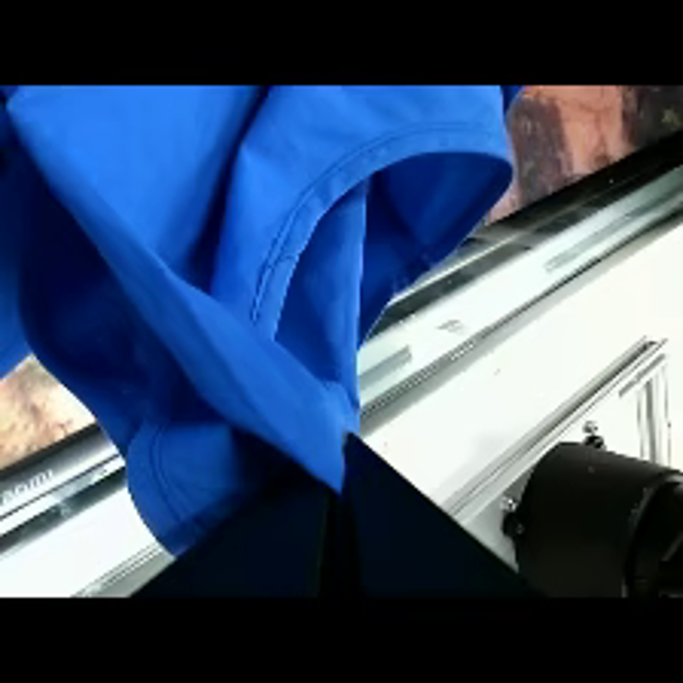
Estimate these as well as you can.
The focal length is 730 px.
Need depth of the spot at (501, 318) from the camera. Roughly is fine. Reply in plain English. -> Roughly 431 mm.
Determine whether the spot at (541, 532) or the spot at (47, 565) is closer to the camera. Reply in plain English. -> That would be the spot at (47, 565).
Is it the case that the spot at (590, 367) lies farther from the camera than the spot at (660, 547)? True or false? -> true
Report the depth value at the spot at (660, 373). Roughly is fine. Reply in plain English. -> Roughly 559 mm from the viewpoint.
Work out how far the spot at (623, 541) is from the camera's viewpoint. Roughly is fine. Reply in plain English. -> About 391 mm from the camera.
